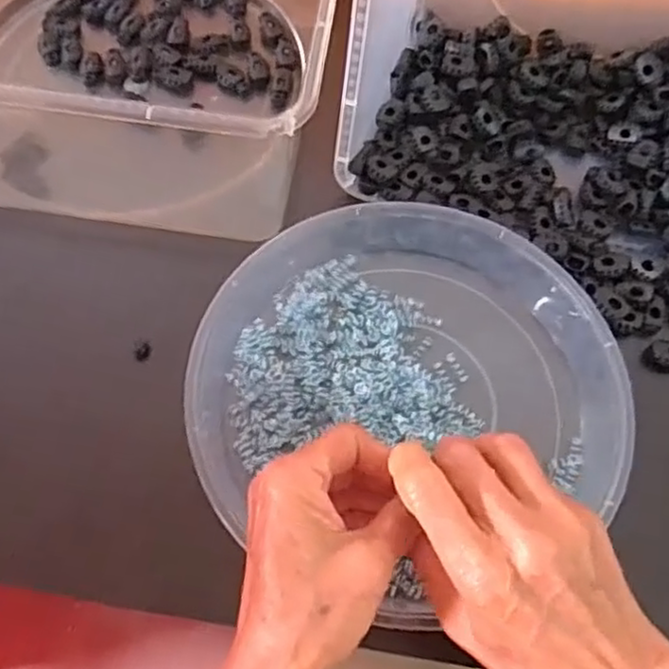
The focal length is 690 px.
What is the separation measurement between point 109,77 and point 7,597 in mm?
971

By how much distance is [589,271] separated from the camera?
442mm

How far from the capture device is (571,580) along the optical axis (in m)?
0.262

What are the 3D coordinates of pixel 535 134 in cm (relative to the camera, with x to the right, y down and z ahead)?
(14.4, -14.4, 49.2)

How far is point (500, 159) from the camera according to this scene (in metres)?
0.476

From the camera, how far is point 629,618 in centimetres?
27.2

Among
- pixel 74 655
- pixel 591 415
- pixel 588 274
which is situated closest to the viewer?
pixel 591 415

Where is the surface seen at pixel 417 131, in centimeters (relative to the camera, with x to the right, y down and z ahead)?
(5.7, -13.9, 46.9)

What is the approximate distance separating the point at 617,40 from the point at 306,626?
17.58 inches

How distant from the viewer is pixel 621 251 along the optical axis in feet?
1.462

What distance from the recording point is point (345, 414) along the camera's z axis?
392 millimetres

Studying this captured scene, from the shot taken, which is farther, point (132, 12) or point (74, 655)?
point (74, 655)

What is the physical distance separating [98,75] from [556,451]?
0.413 m

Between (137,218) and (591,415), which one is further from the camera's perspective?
(137,218)

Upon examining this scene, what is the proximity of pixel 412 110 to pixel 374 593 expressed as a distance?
327mm

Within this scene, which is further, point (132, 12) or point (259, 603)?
point (132, 12)

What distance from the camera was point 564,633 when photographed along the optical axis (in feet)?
0.850

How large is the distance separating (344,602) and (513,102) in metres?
0.369

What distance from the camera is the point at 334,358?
1.344ft

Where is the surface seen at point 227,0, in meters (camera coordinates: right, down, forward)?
(-0.085, -0.266, 0.538)

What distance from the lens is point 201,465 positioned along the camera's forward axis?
35.4 cm

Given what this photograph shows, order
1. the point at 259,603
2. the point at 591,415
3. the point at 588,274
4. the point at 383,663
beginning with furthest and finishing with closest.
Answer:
the point at 383,663, the point at 588,274, the point at 591,415, the point at 259,603

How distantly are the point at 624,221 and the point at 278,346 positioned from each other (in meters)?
0.242
